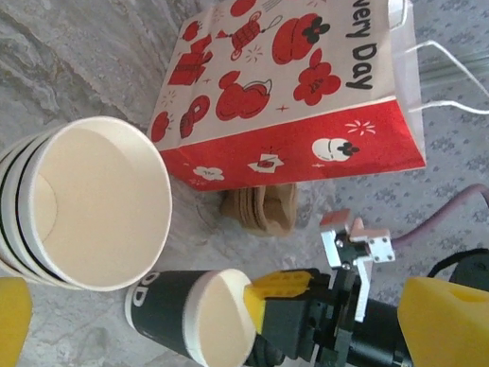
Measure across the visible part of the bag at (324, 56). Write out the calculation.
True size ~ 27.4 cm
Edges: (166, 74), (412, 47)
Size in pixels = sqrt((412 - 166)**2 + (74 - 47)**2) = 247 px
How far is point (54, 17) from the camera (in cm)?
35.5
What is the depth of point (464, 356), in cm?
7.0
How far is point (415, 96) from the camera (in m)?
0.35
